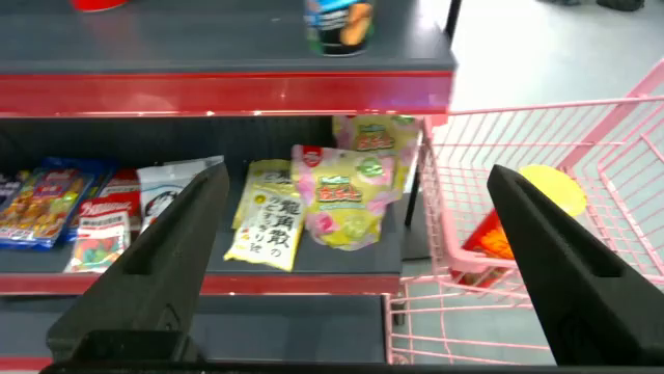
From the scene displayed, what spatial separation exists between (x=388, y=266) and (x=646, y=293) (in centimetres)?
59.2

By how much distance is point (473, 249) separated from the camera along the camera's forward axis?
46.2 centimetres

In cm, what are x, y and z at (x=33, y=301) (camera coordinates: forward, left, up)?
(103.9, 87.8, -34.4)

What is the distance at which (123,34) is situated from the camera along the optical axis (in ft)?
1.286

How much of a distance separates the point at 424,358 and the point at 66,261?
88.0 centimetres

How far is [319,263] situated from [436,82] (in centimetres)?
42.9

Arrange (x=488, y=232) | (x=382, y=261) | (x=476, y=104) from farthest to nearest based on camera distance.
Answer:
(x=476, y=104)
(x=382, y=261)
(x=488, y=232)

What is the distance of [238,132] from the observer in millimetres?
770

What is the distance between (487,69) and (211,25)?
209.4cm

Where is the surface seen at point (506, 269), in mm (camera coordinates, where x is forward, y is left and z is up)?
(430, -222, -104)

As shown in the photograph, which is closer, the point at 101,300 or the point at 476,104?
the point at 101,300

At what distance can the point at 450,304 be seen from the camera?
1079 millimetres

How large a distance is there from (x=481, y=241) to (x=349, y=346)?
0.626m

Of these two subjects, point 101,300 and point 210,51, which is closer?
point 101,300

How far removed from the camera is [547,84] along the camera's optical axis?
1.985m

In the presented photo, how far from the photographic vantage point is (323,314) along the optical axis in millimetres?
990

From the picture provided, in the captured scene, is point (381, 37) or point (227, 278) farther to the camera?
point (227, 278)

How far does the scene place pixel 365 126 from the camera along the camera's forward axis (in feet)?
2.218

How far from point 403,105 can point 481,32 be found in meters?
2.458

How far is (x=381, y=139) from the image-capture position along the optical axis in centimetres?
67.9

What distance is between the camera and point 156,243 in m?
0.087

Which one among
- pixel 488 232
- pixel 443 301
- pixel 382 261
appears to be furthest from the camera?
pixel 443 301

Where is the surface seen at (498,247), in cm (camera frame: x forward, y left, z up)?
(42.3, -20.8, -7.5)
